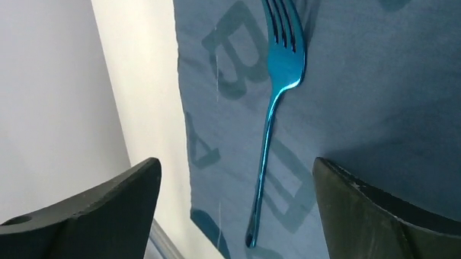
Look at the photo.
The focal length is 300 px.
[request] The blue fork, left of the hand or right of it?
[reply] Right.
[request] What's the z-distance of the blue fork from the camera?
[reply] 141 millimeters.
